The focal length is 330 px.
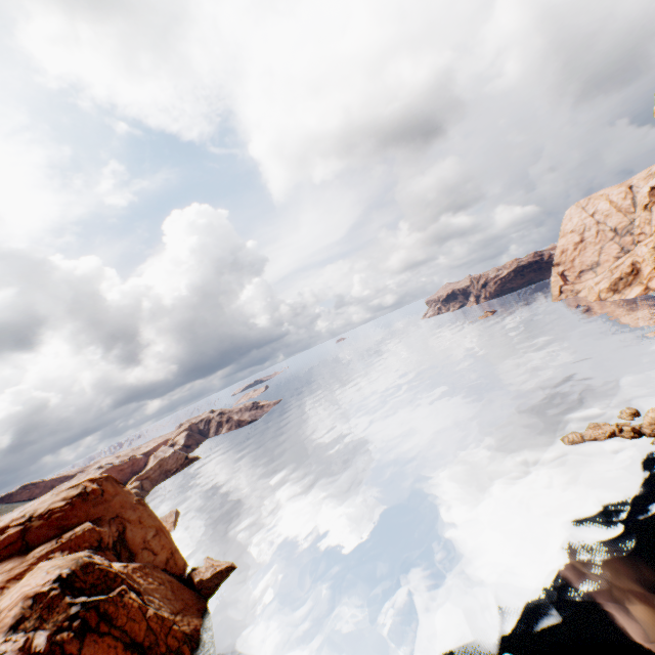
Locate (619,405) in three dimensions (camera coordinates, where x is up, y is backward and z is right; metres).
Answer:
(-10.14, -42.41, 37.83)

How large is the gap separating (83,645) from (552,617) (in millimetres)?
34051

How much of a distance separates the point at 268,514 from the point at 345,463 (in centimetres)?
1603

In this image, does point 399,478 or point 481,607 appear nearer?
point 481,607

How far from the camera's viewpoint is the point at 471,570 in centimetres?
2933

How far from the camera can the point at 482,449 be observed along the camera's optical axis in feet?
152

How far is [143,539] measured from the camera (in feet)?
153

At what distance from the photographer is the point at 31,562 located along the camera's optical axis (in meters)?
36.1

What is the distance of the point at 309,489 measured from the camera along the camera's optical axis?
58062 millimetres

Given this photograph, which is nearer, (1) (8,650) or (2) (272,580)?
(1) (8,650)

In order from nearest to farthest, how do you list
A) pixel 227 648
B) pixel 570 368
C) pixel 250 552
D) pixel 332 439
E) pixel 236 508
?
pixel 227 648 < pixel 250 552 < pixel 570 368 < pixel 236 508 < pixel 332 439

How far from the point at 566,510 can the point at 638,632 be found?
11290 mm

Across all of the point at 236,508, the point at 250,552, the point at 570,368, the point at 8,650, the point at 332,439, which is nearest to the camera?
the point at 8,650

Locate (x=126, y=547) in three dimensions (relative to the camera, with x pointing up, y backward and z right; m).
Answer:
(-29.60, -44.16, -27.11)

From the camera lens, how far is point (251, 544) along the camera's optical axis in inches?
1940

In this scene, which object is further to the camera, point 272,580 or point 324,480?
point 324,480

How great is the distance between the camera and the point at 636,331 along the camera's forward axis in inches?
2420

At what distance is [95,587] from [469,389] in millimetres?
66155

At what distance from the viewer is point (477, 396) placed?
64625mm

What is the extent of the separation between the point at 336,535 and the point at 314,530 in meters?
4.46

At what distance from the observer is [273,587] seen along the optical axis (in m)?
38.3

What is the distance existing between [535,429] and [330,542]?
3181 cm

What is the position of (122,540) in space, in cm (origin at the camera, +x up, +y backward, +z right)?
(-2891, -4438, -2780)
